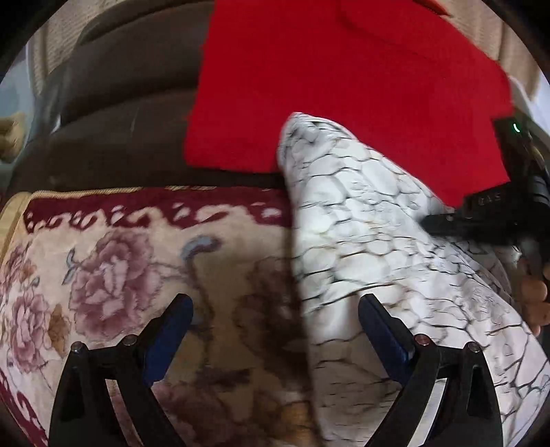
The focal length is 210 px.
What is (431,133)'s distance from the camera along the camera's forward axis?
260 millimetres

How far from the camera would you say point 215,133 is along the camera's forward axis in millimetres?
245

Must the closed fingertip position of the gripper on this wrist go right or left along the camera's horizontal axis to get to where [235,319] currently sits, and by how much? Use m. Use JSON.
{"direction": "left", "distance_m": 0.031}

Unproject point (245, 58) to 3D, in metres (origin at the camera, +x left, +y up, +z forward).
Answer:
(0.041, 0.254, 0.219)

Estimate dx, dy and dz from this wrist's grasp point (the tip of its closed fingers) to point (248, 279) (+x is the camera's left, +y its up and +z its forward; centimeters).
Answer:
(2.3, -0.3, 5.6)

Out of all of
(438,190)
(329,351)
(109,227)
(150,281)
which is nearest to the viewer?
(329,351)

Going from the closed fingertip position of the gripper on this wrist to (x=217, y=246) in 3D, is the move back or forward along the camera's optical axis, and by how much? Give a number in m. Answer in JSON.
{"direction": "forward", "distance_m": 0.079}

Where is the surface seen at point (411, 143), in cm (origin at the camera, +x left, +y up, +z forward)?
(-22.6, 15.3, 26.8)

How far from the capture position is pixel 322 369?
4.59 inches

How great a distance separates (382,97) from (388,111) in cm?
2.4

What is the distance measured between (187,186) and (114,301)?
18.8 centimetres

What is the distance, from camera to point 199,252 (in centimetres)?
20.2

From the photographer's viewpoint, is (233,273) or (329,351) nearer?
(329,351)

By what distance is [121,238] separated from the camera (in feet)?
0.70

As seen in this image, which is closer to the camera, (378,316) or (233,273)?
(378,316)

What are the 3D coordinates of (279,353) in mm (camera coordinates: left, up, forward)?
(-4, -90, 145)

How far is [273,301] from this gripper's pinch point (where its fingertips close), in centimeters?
4.8

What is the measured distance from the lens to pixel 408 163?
0.28 metres

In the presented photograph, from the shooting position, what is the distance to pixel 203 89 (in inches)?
8.91

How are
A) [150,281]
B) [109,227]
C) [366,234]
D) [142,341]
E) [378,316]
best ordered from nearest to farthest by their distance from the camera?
[142,341], [378,316], [366,234], [150,281], [109,227]

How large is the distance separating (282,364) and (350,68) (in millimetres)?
384

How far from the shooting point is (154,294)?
171 mm

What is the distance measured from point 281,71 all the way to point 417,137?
243mm

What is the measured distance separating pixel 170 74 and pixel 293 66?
7.55 inches

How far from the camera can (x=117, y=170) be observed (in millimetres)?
246

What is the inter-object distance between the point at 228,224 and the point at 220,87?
0.19 metres

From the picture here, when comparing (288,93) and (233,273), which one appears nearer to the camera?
(233,273)
